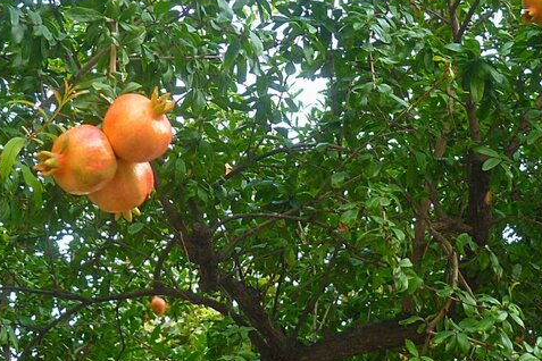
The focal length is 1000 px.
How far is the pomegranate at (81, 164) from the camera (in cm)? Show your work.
Endpoints: (42, 176), (99, 127)
Actual span ~ 12.3 cm
Apparent span = sqrt((99 - 42)**2 + (176 - 127)**2) = 75 px
Distance = focal length * actual span / apparent span = 1000 * 12.3 / 75 = 164.0 cm
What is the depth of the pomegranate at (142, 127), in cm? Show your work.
Endpoints: (137, 93), (137, 163)
Actual span ~ 11.6 cm
Apparent span = 163 - 93 = 70 px
Distance = focal length * actual span / apparent span = 1000 * 11.6 / 70 = 165.7 cm
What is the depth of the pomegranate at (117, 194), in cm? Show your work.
Endpoints: (149, 163), (105, 212)
Actual span ~ 11.5 cm
Apparent span = sqrt((149 - 105)**2 + (212 - 163)**2) = 66 px
Distance = focal length * actual span / apparent span = 1000 * 11.5 / 66 = 174.2 cm
